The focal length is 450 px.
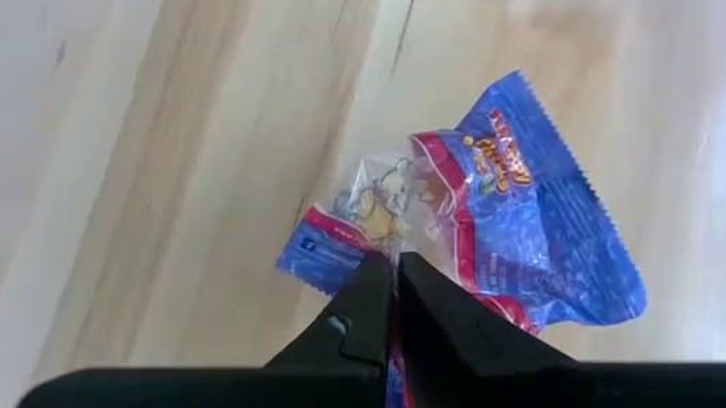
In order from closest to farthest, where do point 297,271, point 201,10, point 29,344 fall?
point 297,271 < point 29,344 < point 201,10

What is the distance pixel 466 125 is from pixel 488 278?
0.130ft

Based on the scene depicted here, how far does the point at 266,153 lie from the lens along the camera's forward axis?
144mm

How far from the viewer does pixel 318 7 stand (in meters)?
0.153

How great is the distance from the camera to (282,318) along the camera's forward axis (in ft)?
0.447

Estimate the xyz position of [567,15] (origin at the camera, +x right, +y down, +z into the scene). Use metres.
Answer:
(0.075, -0.069, 0.163)

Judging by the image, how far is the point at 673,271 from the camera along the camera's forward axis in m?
0.152

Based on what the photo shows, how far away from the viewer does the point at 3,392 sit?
125 mm

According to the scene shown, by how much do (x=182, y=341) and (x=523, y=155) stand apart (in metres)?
0.111

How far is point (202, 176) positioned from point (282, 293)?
4.4cm

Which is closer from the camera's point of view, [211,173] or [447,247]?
[447,247]

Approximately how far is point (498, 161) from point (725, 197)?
4.07 inches

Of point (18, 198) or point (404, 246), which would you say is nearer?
point (404, 246)

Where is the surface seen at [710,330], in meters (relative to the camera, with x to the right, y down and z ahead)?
(0.117, 0.042, 0.150)

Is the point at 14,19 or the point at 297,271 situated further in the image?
the point at 14,19

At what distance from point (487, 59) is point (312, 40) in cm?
6.1

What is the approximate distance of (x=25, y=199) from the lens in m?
0.134

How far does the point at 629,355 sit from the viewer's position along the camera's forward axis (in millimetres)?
145

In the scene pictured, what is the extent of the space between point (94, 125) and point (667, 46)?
203 millimetres

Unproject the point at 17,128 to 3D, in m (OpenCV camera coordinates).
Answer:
(-0.108, -0.024, 0.137)

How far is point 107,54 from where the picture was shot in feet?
0.470

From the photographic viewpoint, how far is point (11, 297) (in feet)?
0.424

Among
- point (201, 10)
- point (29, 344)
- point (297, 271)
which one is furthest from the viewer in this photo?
point (201, 10)
